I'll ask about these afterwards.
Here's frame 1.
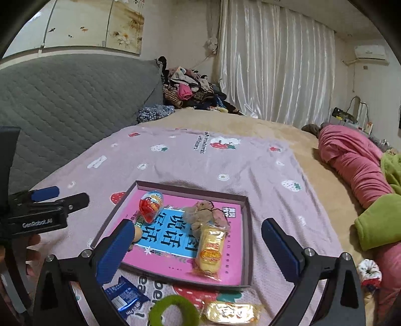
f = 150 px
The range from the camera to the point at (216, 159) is 561 millimeters.
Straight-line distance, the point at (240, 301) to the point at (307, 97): 2920 millimeters.
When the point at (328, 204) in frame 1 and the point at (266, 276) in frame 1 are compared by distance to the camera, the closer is the point at (266, 276) in frame 1.
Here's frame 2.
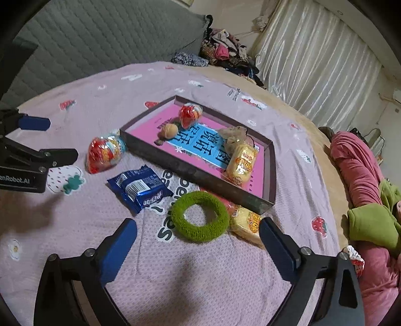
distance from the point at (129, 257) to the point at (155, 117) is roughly 306 millimeters
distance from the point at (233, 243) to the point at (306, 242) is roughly 172 millimeters
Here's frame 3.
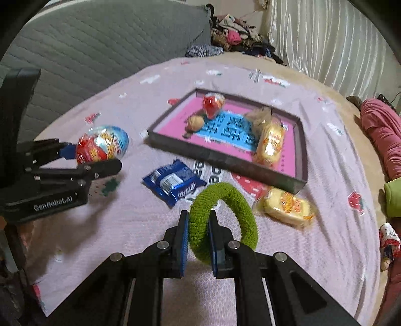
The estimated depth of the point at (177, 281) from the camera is 141 millimeters.
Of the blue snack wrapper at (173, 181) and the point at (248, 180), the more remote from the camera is the point at (248, 180).
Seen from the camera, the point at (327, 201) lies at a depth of 206 millimeters.
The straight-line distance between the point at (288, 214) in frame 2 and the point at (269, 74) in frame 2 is 2374 millimeters.
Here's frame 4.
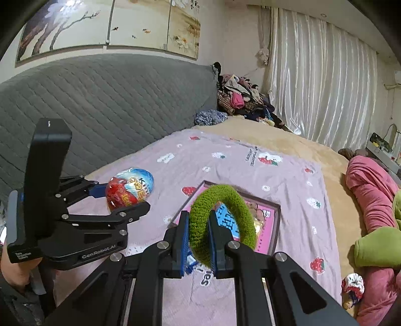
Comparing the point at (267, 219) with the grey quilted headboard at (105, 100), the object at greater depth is the grey quilted headboard at (105, 100).
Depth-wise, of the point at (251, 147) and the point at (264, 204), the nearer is the point at (264, 204).
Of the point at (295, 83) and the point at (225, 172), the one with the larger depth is the point at (295, 83).
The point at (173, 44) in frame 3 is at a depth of 797 millimeters.
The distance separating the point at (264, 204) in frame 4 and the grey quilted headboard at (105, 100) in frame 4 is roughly 851 millimeters.
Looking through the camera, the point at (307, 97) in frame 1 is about 1911 millimeters away.
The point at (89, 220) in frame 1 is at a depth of 300 millimeters.
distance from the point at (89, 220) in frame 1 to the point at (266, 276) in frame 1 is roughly 411 millimeters
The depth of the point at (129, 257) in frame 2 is 141 millimeters.
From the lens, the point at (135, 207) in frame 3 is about 205 millimeters away.
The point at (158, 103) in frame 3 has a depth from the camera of 390 millimeters.
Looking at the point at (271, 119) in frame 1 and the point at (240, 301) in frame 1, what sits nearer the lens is the point at (240, 301) in frame 1.
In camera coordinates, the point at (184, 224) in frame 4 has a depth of 96 millimeters.
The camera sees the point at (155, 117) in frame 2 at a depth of 340 millimeters.
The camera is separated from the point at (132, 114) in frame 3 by 353 millimeters.
